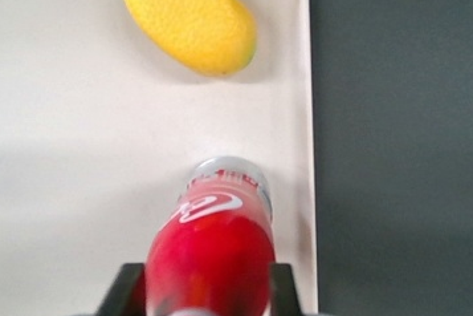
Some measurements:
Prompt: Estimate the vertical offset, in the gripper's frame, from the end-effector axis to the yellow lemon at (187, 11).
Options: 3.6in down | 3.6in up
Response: 3.6in up

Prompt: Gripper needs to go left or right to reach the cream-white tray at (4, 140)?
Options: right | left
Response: left

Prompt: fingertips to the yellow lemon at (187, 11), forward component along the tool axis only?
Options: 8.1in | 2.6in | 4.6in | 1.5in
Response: 4.6in

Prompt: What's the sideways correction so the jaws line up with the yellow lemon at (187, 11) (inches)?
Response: 0.5in left

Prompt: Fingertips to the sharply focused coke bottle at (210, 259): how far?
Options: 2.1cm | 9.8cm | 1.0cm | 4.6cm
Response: 1.0cm

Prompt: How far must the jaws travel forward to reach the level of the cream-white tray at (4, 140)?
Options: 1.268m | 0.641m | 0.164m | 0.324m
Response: 0.164m

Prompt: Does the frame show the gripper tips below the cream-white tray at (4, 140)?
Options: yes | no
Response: yes

